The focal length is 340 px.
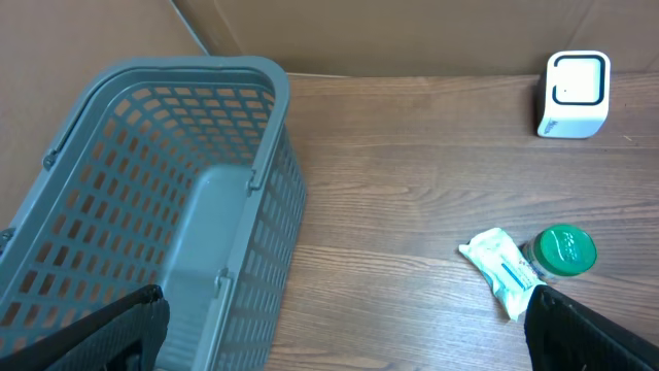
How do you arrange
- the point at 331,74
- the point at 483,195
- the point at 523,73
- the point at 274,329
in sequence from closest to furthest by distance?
1. the point at 274,329
2. the point at 483,195
3. the point at 523,73
4. the point at 331,74

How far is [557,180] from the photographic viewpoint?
55.2 centimetres

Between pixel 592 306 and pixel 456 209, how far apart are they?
0.747 feet

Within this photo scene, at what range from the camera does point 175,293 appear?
59.8 cm

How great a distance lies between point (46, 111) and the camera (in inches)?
19.07

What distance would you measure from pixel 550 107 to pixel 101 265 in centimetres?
73.7

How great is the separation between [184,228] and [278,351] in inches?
11.45

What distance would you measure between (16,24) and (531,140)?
79.7cm

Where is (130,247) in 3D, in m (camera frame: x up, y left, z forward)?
(-0.098, 0.320, 0.530)

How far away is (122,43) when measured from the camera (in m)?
0.595

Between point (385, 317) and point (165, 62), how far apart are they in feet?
1.601

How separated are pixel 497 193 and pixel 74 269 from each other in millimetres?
646

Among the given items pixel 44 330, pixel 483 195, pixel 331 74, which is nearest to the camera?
pixel 44 330

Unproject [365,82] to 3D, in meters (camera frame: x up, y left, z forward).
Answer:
(0.223, -0.074, 0.721)

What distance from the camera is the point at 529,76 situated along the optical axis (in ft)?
2.115

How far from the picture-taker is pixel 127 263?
1.737ft

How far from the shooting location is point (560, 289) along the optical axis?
19.20 inches

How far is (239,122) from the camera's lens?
0.523 meters

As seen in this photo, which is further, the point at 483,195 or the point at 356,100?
the point at 356,100

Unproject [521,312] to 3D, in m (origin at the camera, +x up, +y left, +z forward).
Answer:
(-0.184, -0.278, 0.483)

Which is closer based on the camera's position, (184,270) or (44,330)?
(44,330)

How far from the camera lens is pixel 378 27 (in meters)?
0.636

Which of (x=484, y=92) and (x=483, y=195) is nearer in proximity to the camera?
(x=483, y=195)
